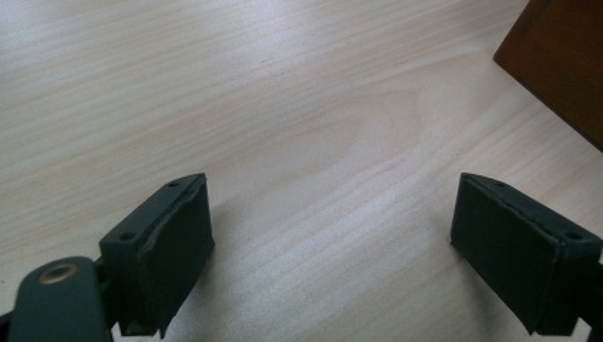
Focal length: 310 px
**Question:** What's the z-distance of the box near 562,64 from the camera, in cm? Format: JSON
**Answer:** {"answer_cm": 12.1}

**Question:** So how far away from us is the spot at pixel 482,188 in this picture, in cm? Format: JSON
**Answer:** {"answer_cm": 8.0}

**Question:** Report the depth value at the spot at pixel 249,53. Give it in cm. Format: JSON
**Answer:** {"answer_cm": 14.7}

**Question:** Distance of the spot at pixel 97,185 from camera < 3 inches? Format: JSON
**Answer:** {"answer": false}

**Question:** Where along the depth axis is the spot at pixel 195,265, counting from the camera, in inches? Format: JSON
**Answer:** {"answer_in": 3.1}

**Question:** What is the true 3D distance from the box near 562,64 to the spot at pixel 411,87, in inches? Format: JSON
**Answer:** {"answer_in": 2.2}

